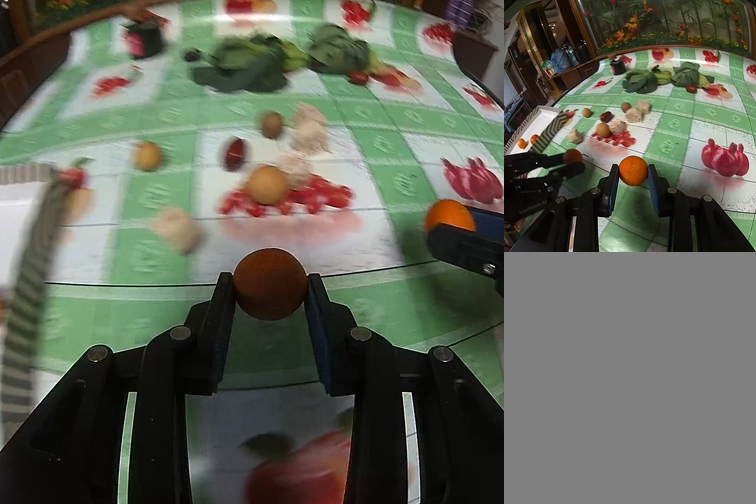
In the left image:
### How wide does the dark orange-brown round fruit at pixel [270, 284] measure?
roughly 3.1 cm

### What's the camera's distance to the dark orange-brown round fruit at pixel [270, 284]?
roughly 10.7 cm

